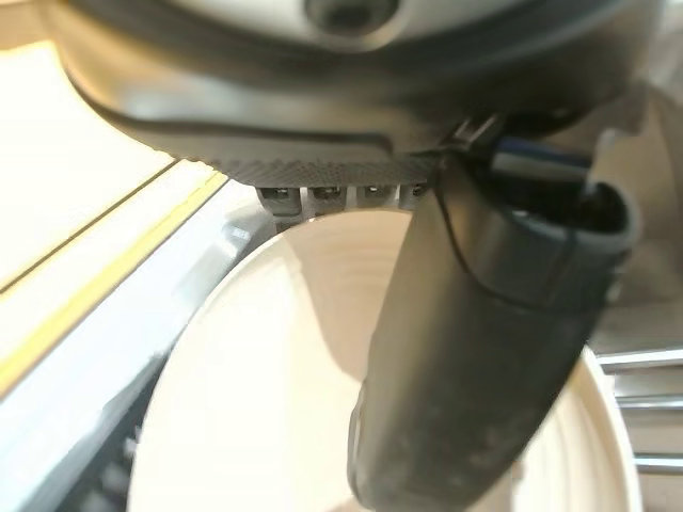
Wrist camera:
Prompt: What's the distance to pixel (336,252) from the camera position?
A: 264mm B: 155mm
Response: B

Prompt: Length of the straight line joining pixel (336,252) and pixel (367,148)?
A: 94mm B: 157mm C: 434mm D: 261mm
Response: A

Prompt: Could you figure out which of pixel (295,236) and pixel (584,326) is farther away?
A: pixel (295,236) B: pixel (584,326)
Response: A

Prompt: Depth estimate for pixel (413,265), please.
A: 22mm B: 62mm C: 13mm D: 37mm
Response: B

